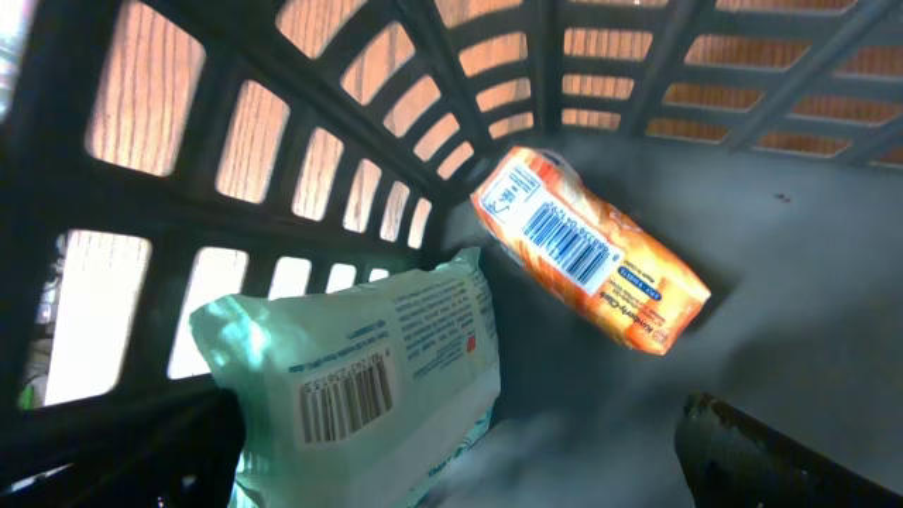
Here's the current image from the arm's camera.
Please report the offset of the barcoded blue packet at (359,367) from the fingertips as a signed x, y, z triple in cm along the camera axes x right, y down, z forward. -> (-2.1, -0.8, 1.0)
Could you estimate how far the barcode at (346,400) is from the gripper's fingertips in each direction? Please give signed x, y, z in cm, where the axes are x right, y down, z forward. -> (-2.3, -0.2, 0.5)
